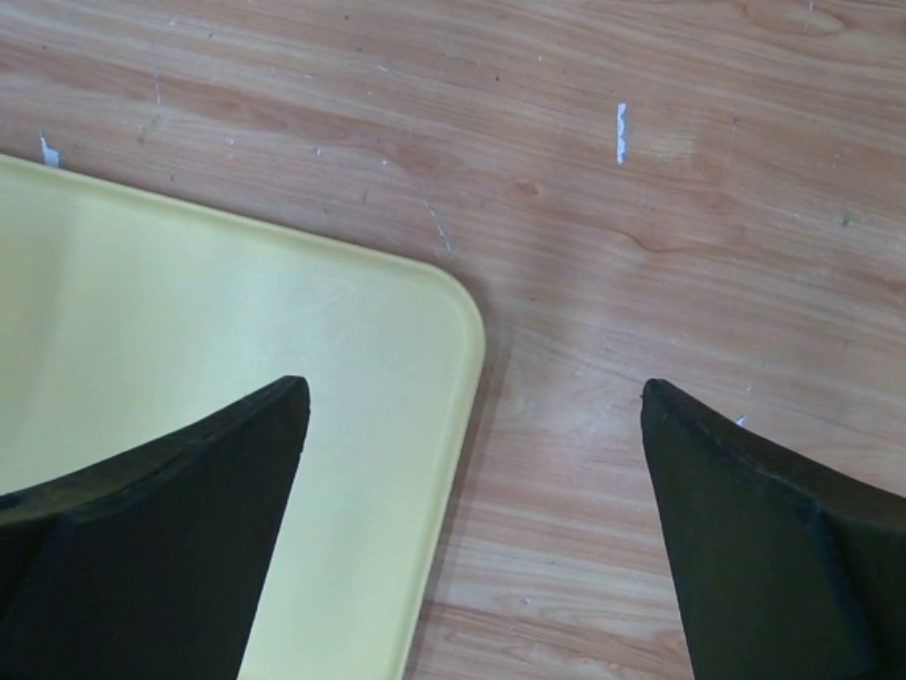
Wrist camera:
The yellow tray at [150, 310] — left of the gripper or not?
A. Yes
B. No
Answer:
A.
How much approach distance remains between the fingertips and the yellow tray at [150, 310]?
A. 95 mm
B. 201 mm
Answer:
A.
